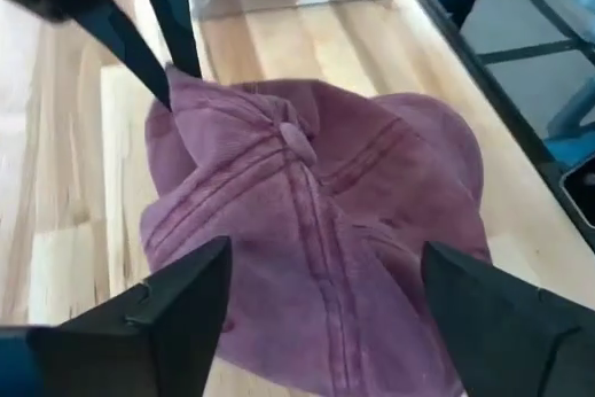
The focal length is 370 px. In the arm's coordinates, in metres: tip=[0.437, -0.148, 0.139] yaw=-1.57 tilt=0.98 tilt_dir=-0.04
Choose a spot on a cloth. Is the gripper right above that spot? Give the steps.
Cloth: pixel (331, 329)
Spot straight below the gripper: (330, 281)
Error right in the picture ≈ 0.001 m
Error up in the picture ≈ -0.012 m
Picture right, in the arm's axes = (cos(yaw), sin(yaw)) = (cos(-1.57), sin(-1.57)) = (0.001, -1.000)
Picture up, in the arm's axes = (-sin(yaw), cos(yaw)) = (1.000, 0.001)
Move = error right × picture right + error up × picture up = 0.001 × (0.001, -1.000) + (-0.012) × (1.000, 0.001) = (-0.012, -0.001) m
Goal = tip + move = (0.437, -0.148) + (-0.012, -0.001) = (0.425, -0.149) m
Distance to move = √((-0.012)² + (-0.001)²) = 0.012 m
Lined up (within 0.02 m)? 0.012 < 0.02, so yes
